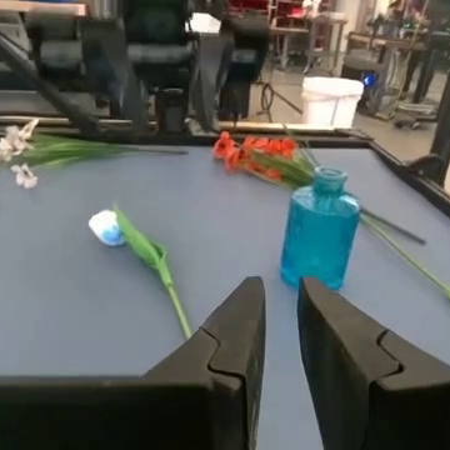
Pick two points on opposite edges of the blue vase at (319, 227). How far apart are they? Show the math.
Real span ~ 5.9 cm
Edges: (288, 223), (353, 233)
Apparent span = sqrt((353 - 288)**2 + (233 - 223)**2) = 66 px
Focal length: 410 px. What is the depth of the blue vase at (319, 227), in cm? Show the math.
Depth = focal length * real span / apparent span = 410 * 5.9 / 66 = 36.7 cm
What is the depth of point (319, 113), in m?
3.109
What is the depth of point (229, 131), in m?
0.764
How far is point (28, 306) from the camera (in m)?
0.328
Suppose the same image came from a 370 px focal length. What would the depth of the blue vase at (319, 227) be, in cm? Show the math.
Depth = focal length * real span / apparent span = 370 * 5.9 / 66 = 33.1 cm
